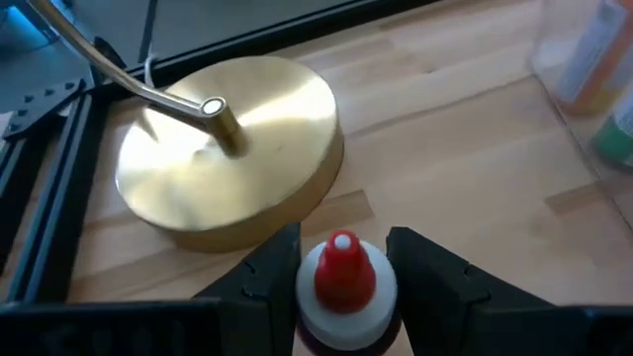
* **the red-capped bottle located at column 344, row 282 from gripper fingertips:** 3.2 cm
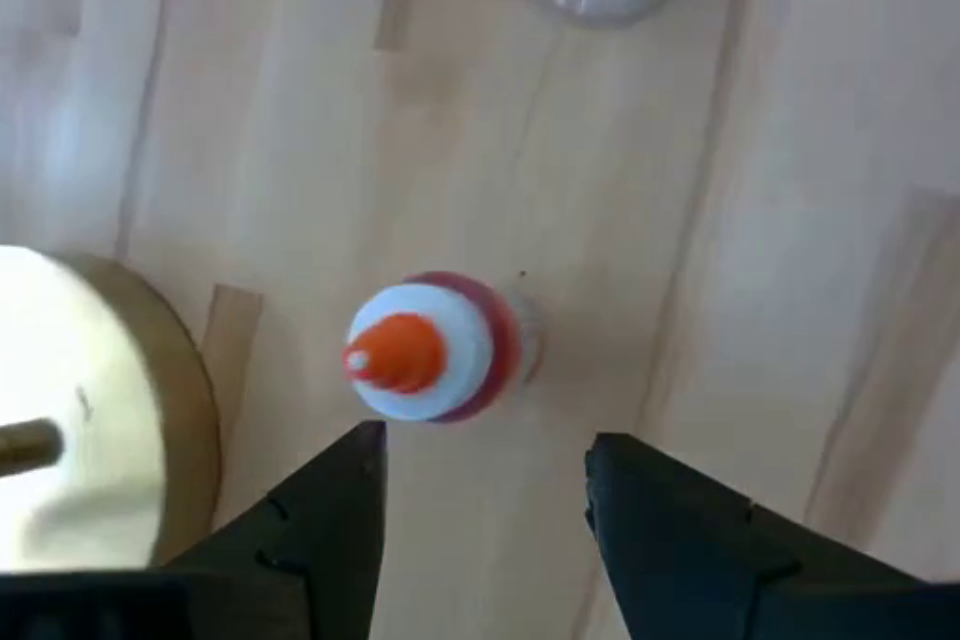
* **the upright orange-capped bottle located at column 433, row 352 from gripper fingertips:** 2.2 cm
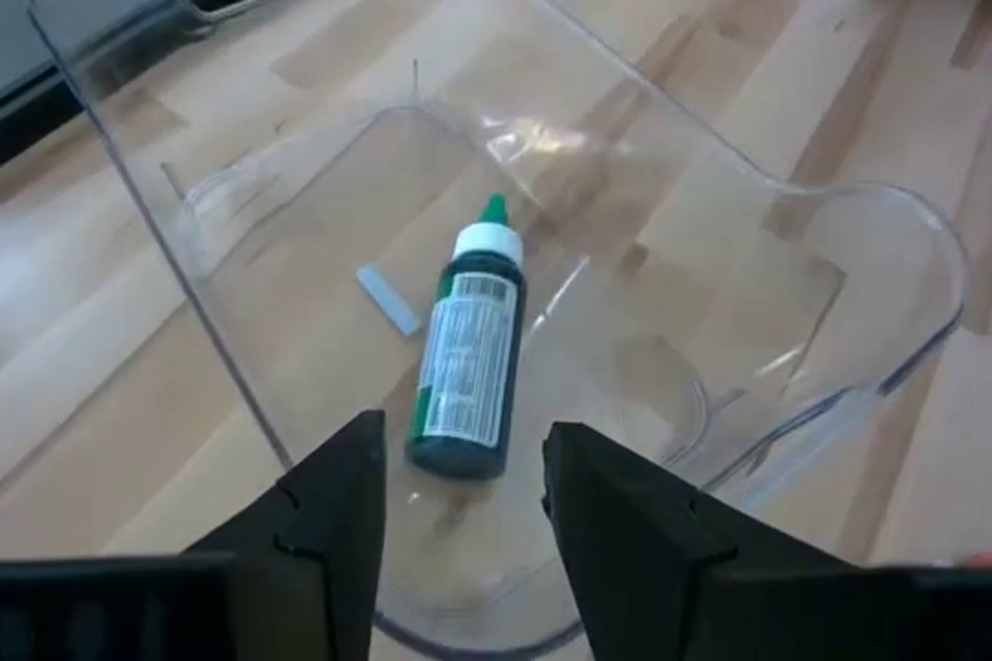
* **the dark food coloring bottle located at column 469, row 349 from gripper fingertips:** 10.3 cm
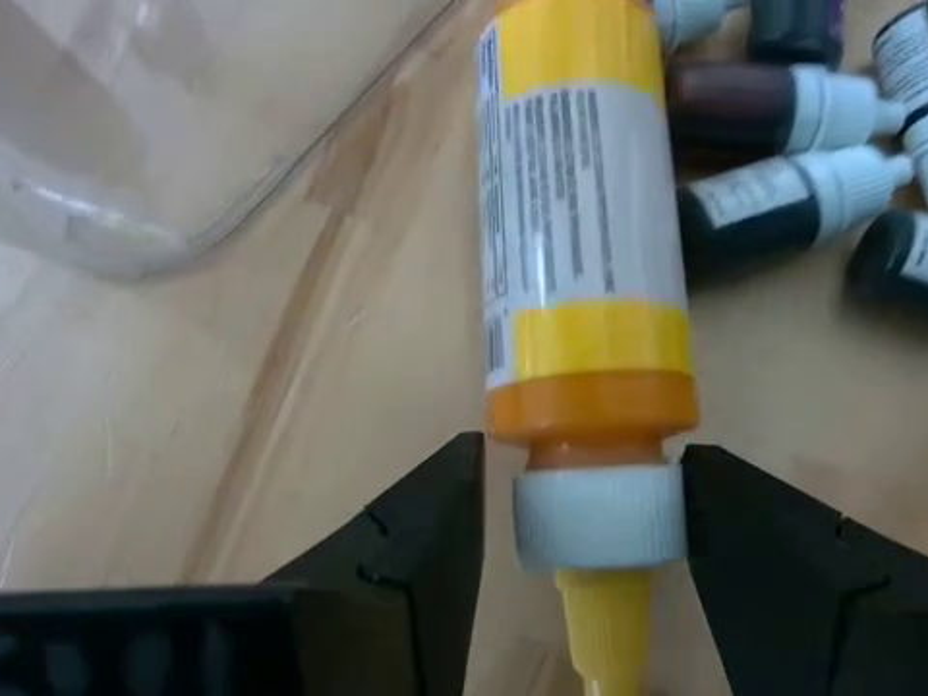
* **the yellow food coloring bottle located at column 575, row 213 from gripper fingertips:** 4.3 cm
